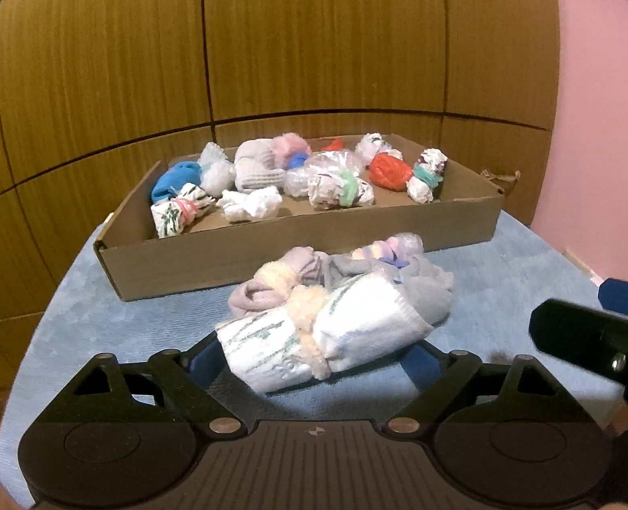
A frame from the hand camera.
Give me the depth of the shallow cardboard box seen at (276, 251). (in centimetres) 19.8 cm.
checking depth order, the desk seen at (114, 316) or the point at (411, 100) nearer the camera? The desk seen at (114, 316).
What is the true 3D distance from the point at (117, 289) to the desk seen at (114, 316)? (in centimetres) 2.0 cm.
